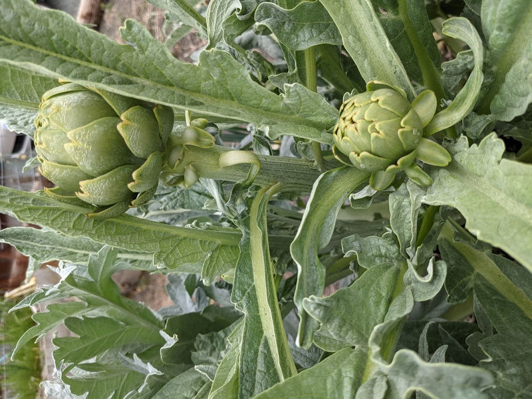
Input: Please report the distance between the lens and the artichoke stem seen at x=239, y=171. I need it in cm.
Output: Approximately 57.5 centimeters.
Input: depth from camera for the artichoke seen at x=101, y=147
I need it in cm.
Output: Its depth is about 50.2 centimeters.
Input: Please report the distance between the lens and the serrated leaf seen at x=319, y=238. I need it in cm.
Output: Depth: 53.2 centimeters.
